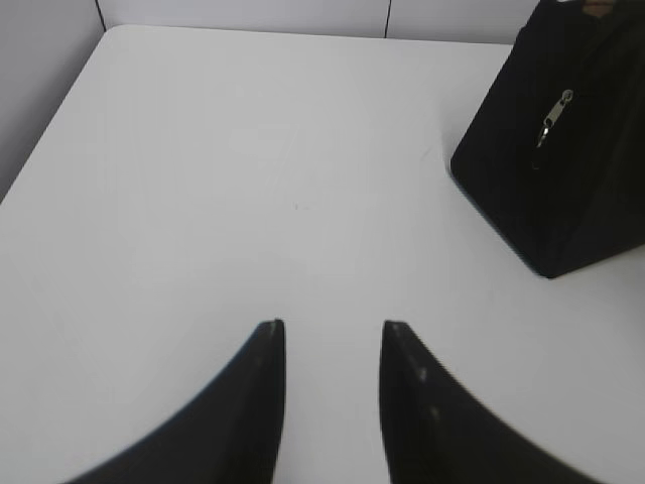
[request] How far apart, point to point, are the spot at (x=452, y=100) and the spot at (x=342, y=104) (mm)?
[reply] roughly 130 mm
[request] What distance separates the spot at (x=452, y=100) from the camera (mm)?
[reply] Roughly 576 mm from the viewpoint.
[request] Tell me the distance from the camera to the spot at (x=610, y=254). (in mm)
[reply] I'd estimate 409 mm.
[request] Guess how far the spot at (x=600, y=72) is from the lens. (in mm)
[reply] Roughly 312 mm from the viewpoint.
